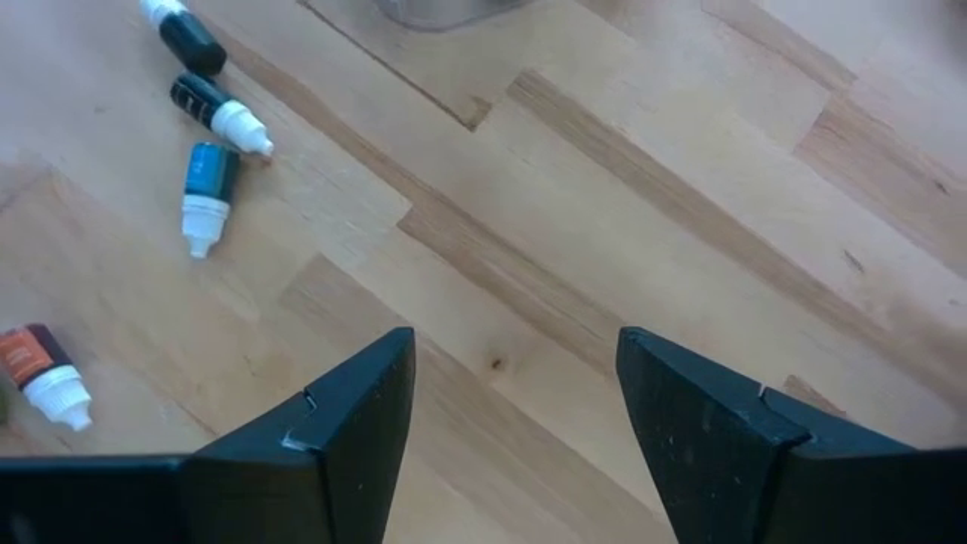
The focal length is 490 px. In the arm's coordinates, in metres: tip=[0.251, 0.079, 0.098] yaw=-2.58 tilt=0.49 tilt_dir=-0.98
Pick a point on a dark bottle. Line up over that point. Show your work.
Dark bottle: at (189, 40)
Spot straight below the gripper: (510, 345)
Error right in the picture: about -0.142 m
Error up in the picture: about 0.134 m
Picture right, in the arm's axes = (cos(yaw), sin(yaw)) = (cos(-2.58), sin(-2.58)) = (-0.846, -0.533)
Picture up, in the arm's axes = (-sin(yaw), cos(yaw)) = (0.533, -0.846)
Move = error right * picture right + error up * picture up = -0.142 * (-0.846, -0.533) + 0.134 * (0.533, -0.846) = (0.192, -0.038) m
New position = tip + move = (0.251, 0.079) + (0.192, -0.038) = (0.443, 0.041) m
Distance to move = sqrt(0.192^2 + (-0.038)^2) = 0.196 m
Lined up before the move (within 0.02 m)? 0.196 >= 0.02, so no
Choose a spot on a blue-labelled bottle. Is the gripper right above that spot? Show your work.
Blue-labelled bottle: at (213, 165)
Spot straight below the gripper: (510, 345)
Error right in the picture: about -0.127 m
Error up in the picture: about 0.076 m
Picture right, in the arm's axes = (cos(yaw), sin(yaw)) = (cos(-2.58), sin(-2.58)) = (-0.846, -0.533)
Picture up, in the arm's axes = (-sin(yaw), cos(yaw)) = (0.533, -0.846)
Move = error right * picture right + error up * picture up = -0.127 * (-0.846, -0.533) + 0.076 * (0.533, -0.846) = (0.148, 0.003) m
New position = tip + move = (0.251, 0.079) + (0.148, 0.003) = (0.399, 0.082) m
Distance to move = sqrt(0.148^2 + 0.003^2) = 0.148 m
Lined up (within 0.02 m)? 0.148 >= 0.02, so no
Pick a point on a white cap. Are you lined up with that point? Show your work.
White cap: at (55, 392)
Spot straight below the gripper: (510, 345)
Error right in the picture: about -0.182 m
Error up in the picture: about -0.018 m
Picture right, in the arm's axes = (cos(yaw), sin(yaw)) = (cos(-2.58), sin(-2.58)) = (-0.846, -0.533)
Picture up, in the arm's axes = (-sin(yaw), cos(yaw)) = (0.533, -0.846)
Move = error right * picture right + error up * picture up = -0.182 * (-0.846, -0.533) + (-0.018) * (0.533, -0.846) = (0.144, 0.112) m
New position = tip + move = (0.251, 0.079) + (0.144, 0.112) = (0.395, 0.191) m
Distance to move = sqrt(0.144^2 + 0.112^2) = 0.182 m
Lined up (within 0.02 m)? 0.182 >= 0.02, so no
